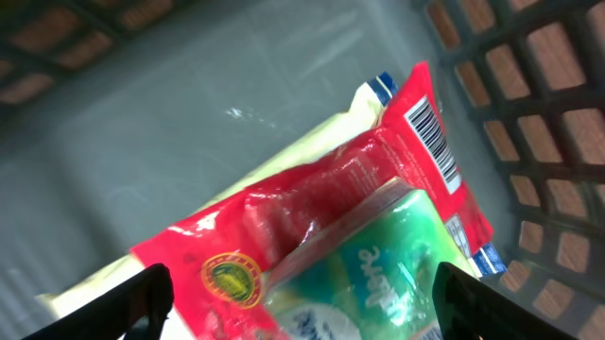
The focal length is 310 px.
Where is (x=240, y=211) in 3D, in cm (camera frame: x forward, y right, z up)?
(13.4, -2.7, -1.8)

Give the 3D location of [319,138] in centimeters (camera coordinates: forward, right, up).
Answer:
(16.9, 0.9, 1.8)

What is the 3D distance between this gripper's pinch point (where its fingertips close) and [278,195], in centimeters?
4.6

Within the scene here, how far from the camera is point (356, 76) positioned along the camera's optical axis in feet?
0.586

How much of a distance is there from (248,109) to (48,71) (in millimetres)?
99

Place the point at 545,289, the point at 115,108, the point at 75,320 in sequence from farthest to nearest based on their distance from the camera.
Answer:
the point at 115,108 > the point at 545,289 > the point at 75,320

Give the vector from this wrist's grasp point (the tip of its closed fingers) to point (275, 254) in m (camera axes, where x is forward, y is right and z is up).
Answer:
(0.040, -0.011, -0.003)

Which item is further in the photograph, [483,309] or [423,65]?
[423,65]

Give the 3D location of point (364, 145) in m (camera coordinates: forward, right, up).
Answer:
(0.132, 0.026, 0.011)

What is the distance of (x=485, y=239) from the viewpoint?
0.156 m

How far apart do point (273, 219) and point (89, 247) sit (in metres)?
0.132

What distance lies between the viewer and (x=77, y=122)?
17.5 cm

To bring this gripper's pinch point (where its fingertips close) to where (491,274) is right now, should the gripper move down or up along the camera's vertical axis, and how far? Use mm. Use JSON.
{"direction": "down", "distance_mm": 26}

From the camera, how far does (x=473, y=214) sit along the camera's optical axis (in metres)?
0.149

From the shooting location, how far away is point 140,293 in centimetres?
7.8

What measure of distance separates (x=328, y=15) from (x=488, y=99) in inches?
3.82

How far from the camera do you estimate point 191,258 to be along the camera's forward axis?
13.6cm

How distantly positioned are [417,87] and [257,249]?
3.98 inches

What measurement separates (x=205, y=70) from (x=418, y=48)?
0.398 ft

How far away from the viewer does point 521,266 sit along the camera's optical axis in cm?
17.2

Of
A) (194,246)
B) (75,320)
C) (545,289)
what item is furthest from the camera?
(545,289)

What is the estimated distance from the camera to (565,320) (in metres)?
0.141

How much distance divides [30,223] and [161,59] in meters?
0.127

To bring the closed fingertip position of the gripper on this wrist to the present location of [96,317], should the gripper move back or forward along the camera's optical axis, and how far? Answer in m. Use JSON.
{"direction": "back", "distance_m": 0.032}

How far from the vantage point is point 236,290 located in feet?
0.454

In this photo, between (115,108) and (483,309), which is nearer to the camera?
(483,309)
